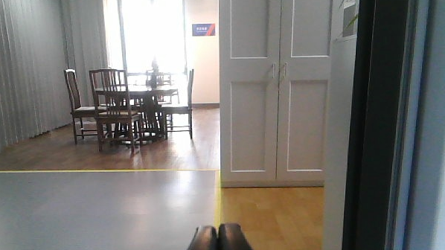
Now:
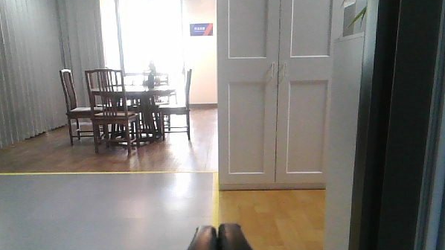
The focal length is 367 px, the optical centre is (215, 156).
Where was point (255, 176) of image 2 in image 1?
[256, 174]
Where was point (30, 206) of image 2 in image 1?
[37, 202]
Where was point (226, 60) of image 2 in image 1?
[228, 60]
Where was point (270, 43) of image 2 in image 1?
[271, 43]
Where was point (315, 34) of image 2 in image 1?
[316, 35]
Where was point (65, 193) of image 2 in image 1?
[70, 190]
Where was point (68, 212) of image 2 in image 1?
[73, 208]
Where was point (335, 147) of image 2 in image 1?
[333, 144]
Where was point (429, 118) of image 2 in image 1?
[398, 110]
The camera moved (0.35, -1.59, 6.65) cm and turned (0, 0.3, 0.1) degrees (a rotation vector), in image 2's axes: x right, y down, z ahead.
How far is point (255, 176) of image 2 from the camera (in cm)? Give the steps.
Match in image 1: (256, 174)
Lens distortion: small
Corrected for the turn = (256, 174) rotated by (0, -0.3, -0.1) degrees = (254, 174)
Parallax in y = 174 - 176 = -2 px, too small to triangulate
Depth by eye ≈ 320.8 cm
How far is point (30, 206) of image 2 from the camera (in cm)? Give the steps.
Match in image 1: (37, 202)
Lens distortion: small
Corrected for the turn = (37, 202) rotated by (0, -0.3, -0.1) degrees = (35, 202)
Parallax in x = 35 - 30 = 5 px, too small to triangulate
Depth by eye ≈ 297.0 cm
